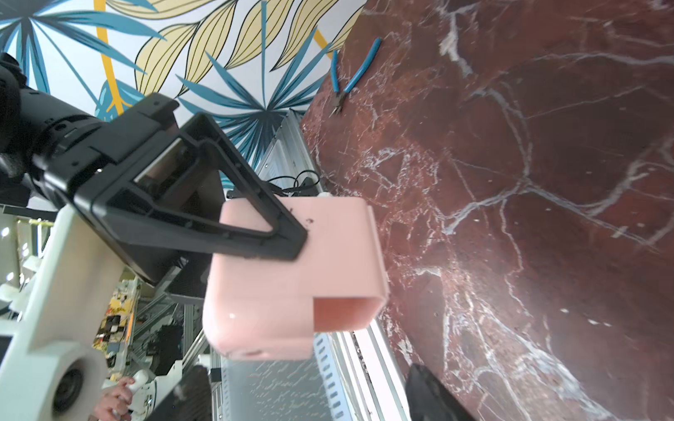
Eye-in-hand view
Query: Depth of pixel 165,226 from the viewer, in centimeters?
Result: Depth: 10.8 centimeters.
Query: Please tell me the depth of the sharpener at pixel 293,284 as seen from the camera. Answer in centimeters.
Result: Looks like 11.5 centimeters.
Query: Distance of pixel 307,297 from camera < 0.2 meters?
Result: Yes
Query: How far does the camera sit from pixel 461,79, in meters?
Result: The depth is 0.326 meters.
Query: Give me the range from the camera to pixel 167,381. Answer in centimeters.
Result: That's 82.1 centimeters.
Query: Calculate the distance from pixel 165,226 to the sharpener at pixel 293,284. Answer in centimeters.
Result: Estimated: 5.7 centimeters.
